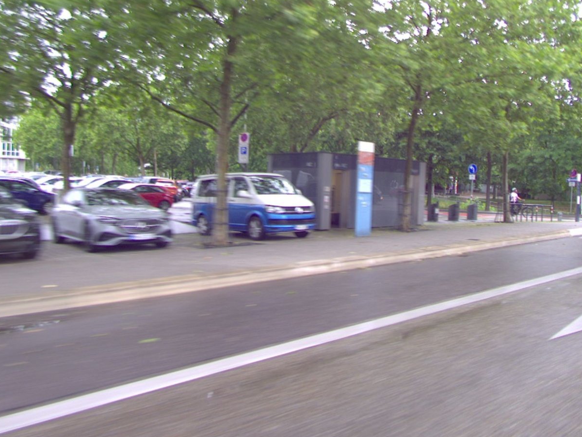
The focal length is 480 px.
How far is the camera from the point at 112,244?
10.4 metres

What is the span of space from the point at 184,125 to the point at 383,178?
12.2 m

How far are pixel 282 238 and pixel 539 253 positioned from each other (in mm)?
6661

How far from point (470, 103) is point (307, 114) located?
19.6 m

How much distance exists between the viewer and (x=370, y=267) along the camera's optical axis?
31.8 feet

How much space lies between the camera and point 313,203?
14.1 meters

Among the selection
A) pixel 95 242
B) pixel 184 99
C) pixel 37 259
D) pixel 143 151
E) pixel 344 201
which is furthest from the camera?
pixel 143 151

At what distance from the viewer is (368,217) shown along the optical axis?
59.2 ft

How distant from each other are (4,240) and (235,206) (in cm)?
673

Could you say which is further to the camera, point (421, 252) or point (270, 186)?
point (270, 186)

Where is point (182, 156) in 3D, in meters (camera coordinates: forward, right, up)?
(61.83, -13.99, 7.76)

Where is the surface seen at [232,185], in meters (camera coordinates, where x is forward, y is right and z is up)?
(14.60, -1.79, 0.97)

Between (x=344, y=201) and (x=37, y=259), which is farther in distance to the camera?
(x=344, y=201)

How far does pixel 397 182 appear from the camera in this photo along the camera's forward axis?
62.1ft

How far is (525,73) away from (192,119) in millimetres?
15438

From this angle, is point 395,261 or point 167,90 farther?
point 167,90

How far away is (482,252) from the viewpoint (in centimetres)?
1231

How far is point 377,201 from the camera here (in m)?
18.2

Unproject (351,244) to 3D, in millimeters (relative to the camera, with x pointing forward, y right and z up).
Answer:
(11961, 1509, -618)

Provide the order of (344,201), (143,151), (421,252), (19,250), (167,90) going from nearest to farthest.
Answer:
1. (19,250)
2. (421,252)
3. (344,201)
4. (167,90)
5. (143,151)

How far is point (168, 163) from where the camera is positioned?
73503 mm

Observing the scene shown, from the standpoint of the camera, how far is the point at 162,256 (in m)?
9.61

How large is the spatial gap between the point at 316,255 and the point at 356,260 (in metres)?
0.81
